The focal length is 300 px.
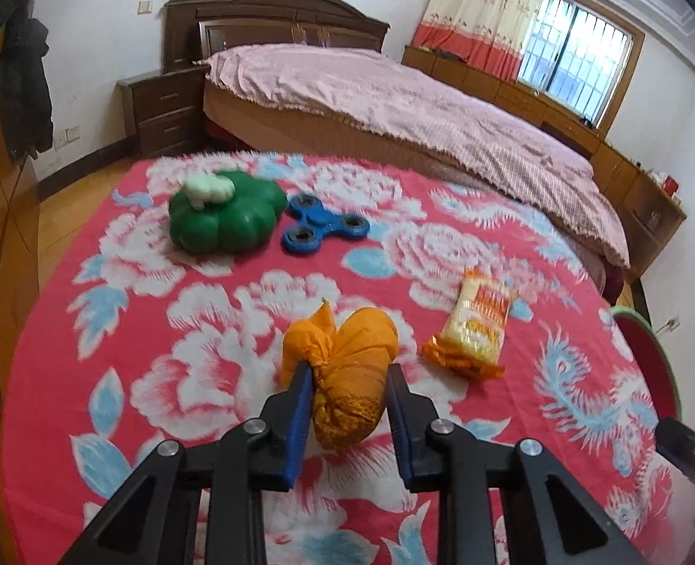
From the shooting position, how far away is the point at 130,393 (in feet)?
0.384

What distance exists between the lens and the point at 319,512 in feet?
0.334

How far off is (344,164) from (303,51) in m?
1.685

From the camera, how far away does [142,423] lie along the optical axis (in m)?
0.109

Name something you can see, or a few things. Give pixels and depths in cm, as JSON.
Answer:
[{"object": "nightstand", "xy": [162, 110], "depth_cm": 107.8}, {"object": "pink cover", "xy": [405, 103], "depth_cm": 89.3}, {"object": "knotted orange bag", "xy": [349, 372], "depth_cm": 10.5}, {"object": "blue fidget spinner", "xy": [325, 230], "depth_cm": 22.2}, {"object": "red flowered tablecloth", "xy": [164, 386], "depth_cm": 12.6}, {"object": "green pumpkin-shaped toy", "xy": [225, 213], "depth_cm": 18.4}]

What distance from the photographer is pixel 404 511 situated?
4.19 inches

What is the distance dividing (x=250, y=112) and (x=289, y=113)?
257 mm

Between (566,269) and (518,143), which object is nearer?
(566,269)

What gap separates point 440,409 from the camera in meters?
0.147

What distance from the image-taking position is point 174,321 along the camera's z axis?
6.00 inches

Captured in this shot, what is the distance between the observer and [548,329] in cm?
20.7

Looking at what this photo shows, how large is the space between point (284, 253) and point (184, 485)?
0.557 ft

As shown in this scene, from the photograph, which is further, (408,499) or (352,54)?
(352,54)

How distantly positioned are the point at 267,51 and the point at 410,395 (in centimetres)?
186.2

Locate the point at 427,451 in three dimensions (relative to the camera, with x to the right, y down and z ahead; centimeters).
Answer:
(2.1, 4.5, 6.8)

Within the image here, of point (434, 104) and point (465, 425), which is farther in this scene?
point (434, 104)

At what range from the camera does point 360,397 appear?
0.099 metres

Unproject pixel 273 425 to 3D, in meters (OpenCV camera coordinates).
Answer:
(-0.021, 0.040, 0.075)
